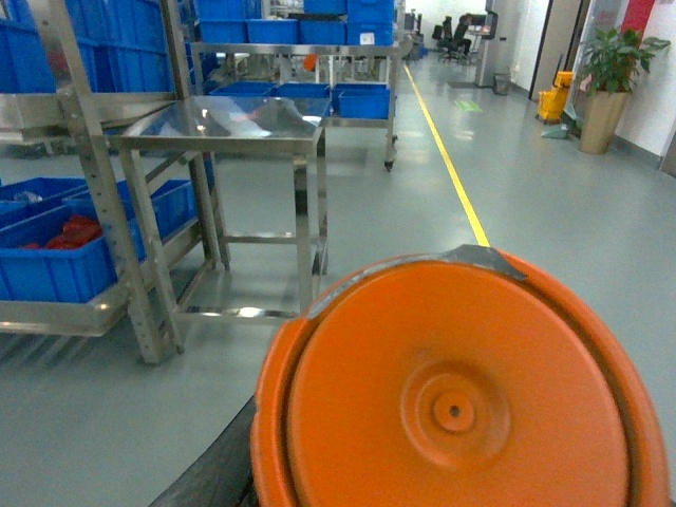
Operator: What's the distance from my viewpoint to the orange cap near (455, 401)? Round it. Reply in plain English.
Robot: The depth at the orange cap near (455, 401) is 8 cm.
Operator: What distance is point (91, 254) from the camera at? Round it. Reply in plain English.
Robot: Point (91, 254) has a depth from the camera of 118 cm.
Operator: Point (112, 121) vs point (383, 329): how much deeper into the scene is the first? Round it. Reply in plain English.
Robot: From the viewpoint, point (112, 121) is farther than point (383, 329) by approximately 109 cm.
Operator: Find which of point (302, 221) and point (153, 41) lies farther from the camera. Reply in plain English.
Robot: Seen from the camera, of point (302, 221) and point (153, 41) the further one is point (153, 41).
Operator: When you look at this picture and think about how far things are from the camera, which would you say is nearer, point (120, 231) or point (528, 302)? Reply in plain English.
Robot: For point (120, 231) versus point (528, 302), closer to the camera is point (528, 302).
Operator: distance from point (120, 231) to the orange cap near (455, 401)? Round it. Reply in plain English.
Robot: The segment joining point (120, 231) and the orange cap near (455, 401) has a length of 130 cm.
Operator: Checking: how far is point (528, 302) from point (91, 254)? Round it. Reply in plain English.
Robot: The real-world distance between point (528, 302) and point (91, 254) is approximately 133 cm.
